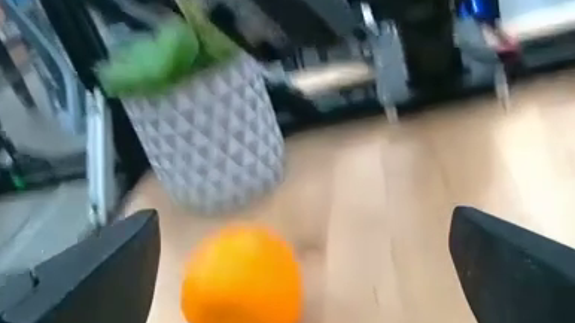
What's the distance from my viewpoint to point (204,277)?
Point (204,277) sits about 0.275 m away.

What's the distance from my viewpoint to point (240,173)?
Point (240,173) sits about 0.434 m away.

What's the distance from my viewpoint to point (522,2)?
Point (522,2) sits about 3.031 m away.

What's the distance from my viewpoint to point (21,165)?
Point (21,165) sits about 0.667 m away.

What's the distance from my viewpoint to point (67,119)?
Point (67,119) sits about 2.159 m away.

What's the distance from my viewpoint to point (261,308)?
Point (261,308) sits about 0.272 m away.

